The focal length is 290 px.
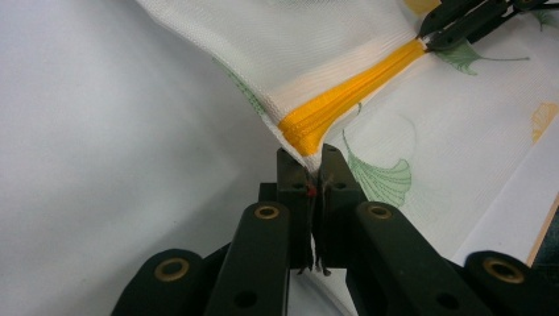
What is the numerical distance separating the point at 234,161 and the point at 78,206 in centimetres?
5.9

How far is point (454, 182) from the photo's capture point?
0.533 ft

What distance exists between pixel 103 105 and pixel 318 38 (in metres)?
0.117

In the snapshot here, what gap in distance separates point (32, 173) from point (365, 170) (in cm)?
13.2

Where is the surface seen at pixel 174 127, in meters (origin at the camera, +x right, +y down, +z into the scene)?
(-0.045, -0.013, 0.123)

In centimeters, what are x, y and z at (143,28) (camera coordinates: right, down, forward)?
(-6.6, -6.3, 13.7)

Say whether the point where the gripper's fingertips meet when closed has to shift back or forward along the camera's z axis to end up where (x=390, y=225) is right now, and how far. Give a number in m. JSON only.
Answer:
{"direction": "back", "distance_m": 0.048}

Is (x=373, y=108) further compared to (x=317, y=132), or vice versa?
(x=373, y=108)

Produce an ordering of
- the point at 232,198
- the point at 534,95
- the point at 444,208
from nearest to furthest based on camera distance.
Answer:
the point at 232,198
the point at 444,208
the point at 534,95

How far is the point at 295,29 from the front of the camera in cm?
16.2

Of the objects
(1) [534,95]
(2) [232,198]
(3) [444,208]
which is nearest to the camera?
(2) [232,198]

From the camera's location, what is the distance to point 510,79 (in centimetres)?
21.3

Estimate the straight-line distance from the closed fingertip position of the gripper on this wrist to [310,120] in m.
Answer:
0.023

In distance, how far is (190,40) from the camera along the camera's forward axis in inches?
4.72

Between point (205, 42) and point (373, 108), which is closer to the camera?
point (205, 42)

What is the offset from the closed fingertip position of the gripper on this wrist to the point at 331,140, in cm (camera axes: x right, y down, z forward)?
(1.5, -1.6, 2.1)

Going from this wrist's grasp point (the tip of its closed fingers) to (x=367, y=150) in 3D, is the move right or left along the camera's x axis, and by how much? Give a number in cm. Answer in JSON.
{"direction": "right", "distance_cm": 3.3}

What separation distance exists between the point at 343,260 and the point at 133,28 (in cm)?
13.7

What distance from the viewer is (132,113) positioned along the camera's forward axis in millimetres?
119

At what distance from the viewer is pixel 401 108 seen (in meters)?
0.166

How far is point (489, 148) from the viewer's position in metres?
0.181

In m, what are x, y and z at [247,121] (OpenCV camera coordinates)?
(-0.014, -0.015, 0.119)

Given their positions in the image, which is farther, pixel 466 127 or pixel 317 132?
pixel 466 127

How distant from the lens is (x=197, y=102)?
0.427 ft

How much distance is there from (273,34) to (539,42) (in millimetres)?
234

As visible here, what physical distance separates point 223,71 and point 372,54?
9.8cm

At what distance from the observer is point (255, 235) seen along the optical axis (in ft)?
0.207
